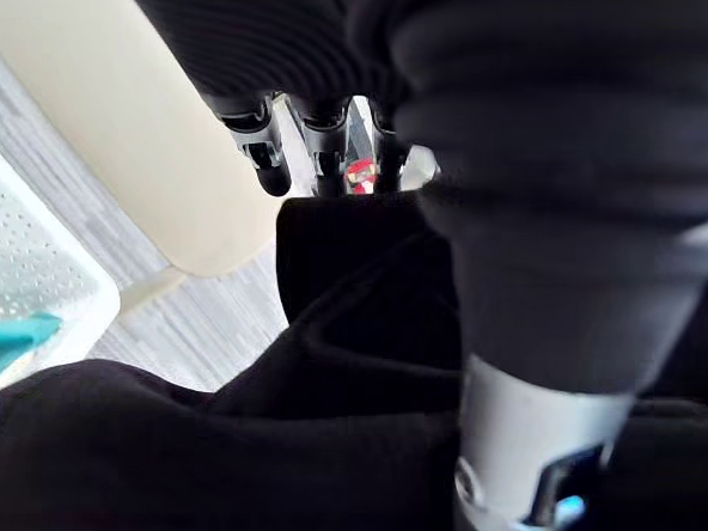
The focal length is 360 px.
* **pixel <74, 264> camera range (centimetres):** 34.5
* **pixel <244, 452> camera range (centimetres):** 6.9
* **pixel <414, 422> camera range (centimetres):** 6.9
